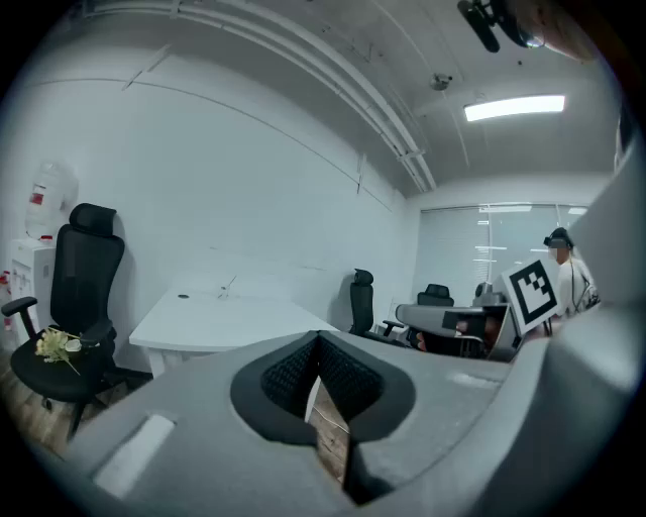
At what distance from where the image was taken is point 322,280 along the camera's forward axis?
1468mm

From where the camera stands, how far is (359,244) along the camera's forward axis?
70.94 inches

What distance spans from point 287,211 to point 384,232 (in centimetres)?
152.7

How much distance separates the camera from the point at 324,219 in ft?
4.761

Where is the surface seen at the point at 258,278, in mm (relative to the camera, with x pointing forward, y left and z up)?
(1089, 479, -161)

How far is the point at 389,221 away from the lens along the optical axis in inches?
88.11

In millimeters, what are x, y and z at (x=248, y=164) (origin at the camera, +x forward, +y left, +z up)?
(983, 558, 702)

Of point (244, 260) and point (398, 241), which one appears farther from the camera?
point (398, 241)

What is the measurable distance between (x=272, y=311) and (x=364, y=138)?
2.473 metres

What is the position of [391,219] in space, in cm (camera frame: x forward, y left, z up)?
(228.2, -109.5, 59.6)

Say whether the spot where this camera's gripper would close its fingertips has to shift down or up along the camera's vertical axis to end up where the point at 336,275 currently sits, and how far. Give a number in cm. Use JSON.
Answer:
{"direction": "down", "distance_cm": 14.0}

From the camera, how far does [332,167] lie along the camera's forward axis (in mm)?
1491

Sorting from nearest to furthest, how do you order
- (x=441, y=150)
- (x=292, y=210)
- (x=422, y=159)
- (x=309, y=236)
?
(x=292, y=210), (x=309, y=236), (x=422, y=159), (x=441, y=150)

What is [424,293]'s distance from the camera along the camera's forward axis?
200.4cm

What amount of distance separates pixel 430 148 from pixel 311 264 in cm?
300.2

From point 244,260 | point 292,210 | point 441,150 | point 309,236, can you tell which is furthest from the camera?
point 441,150

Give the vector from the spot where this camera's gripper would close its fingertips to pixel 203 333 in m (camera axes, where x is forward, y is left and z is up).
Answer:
(0.344, 0.460, -0.239)

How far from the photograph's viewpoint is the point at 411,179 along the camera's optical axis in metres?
2.625

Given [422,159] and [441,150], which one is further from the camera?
[441,150]

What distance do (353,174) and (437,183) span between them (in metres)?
1.801

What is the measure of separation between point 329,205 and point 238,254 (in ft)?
3.159

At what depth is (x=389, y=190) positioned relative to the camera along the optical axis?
225.9cm

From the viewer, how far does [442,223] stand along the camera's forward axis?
211.0cm

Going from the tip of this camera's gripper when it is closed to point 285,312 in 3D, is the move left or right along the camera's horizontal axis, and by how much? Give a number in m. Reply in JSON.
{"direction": "left", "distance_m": 0.255}

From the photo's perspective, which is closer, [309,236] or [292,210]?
[292,210]

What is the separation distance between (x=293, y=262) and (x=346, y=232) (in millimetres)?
712

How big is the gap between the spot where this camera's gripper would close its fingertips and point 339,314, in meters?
1.653
